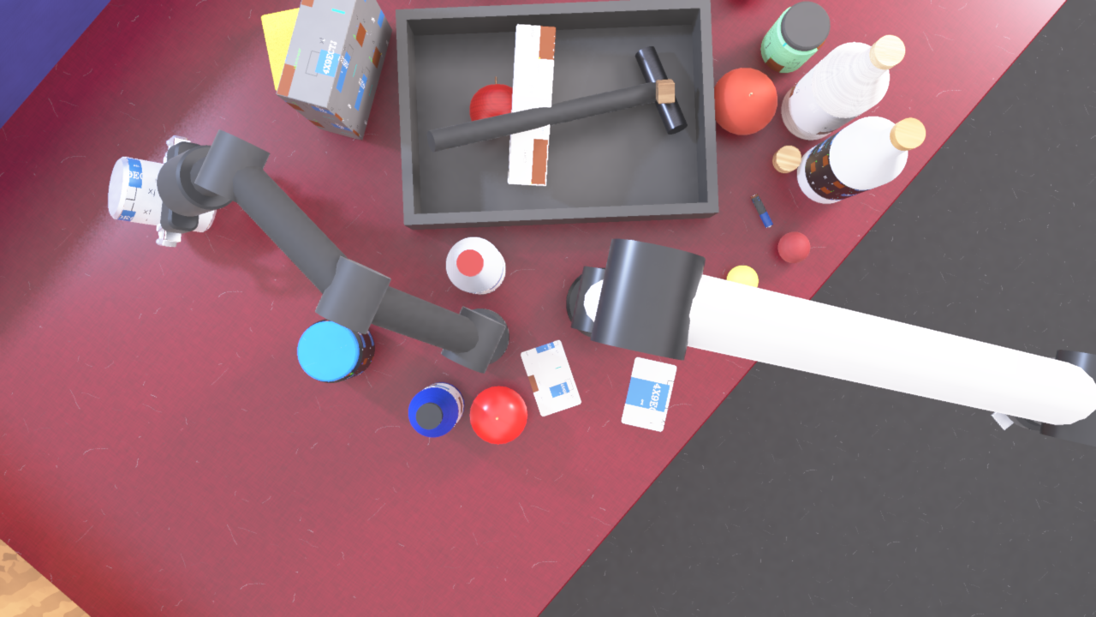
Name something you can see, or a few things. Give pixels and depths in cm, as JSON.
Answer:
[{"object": "block", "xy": [665, 91], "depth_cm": 124.0}, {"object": "ball", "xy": [794, 247], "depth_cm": 126.4}]

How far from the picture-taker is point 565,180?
1301 millimetres

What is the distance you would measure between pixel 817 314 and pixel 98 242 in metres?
0.956

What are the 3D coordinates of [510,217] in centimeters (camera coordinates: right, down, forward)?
(-4.5, -11.0, 122.9)

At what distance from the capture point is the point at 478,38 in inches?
51.22

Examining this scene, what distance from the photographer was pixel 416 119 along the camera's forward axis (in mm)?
1290

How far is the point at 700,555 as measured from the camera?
6.614ft

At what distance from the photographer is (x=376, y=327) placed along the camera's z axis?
1303 millimetres

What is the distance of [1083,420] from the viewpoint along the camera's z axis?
0.835 m

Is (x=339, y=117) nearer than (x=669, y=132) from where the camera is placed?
Yes

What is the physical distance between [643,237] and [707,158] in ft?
0.450

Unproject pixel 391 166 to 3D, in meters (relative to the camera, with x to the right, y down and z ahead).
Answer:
(-0.200, -0.181, 1.304)

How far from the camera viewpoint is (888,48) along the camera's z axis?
1.003 meters

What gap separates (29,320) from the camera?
4.277 ft

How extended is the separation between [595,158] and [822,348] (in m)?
0.614

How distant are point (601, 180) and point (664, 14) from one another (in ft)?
0.710

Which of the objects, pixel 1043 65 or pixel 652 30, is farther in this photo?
pixel 1043 65

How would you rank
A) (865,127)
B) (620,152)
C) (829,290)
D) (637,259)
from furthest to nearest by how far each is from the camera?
(829,290) > (620,152) > (865,127) > (637,259)
